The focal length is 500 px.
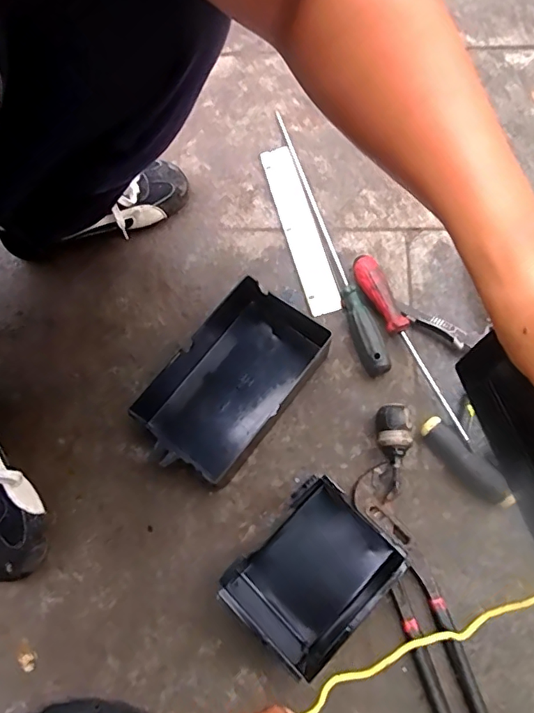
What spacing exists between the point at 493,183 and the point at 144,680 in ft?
1.75

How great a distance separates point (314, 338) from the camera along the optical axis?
571 millimetres

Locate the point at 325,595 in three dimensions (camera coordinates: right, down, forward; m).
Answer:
(0.058, 0.240, 0.499)

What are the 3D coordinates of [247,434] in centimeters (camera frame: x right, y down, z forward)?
(-2.2, 8.9, 56.2)

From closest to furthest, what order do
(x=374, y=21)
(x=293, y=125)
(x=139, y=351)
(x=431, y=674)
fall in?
(x=374, y=21) < (x=431, y=674) < (x=139, y=351) < (x=293, y=125)

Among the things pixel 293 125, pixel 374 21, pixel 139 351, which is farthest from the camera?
pixel 293 125

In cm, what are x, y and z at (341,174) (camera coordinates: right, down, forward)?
(10.1, -24.4, 66.8)

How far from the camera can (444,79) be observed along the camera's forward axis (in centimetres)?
25.9

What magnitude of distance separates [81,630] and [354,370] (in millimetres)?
402

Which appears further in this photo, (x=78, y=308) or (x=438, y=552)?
(x=78, y=308)

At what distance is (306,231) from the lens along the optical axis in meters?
0.64

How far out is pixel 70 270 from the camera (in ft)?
2.15

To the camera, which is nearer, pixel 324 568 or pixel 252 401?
pixel 324 568

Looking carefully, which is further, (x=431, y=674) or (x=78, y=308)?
(x=78, y=308)

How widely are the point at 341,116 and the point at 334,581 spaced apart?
424 millimetres

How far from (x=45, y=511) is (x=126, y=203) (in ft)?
1.20

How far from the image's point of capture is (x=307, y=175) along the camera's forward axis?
2.182 ft

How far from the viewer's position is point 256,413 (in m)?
0.57

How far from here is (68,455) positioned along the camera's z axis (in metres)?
0.57

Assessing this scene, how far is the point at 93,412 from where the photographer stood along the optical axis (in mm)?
584

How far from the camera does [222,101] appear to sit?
28.26 inches

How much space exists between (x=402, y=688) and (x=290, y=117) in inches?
27.61

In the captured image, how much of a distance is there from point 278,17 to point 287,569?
0.48m
